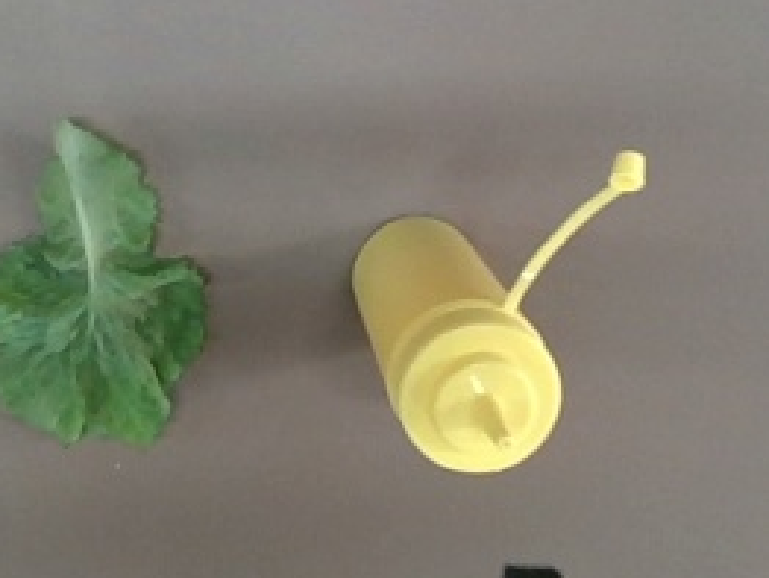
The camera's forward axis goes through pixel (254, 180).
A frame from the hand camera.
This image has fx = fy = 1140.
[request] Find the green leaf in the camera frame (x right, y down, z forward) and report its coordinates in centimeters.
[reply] -8.1, 7.2, 56.9
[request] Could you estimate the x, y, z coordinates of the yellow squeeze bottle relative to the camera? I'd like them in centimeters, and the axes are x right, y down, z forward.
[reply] 8.0, 7.1, 41.8
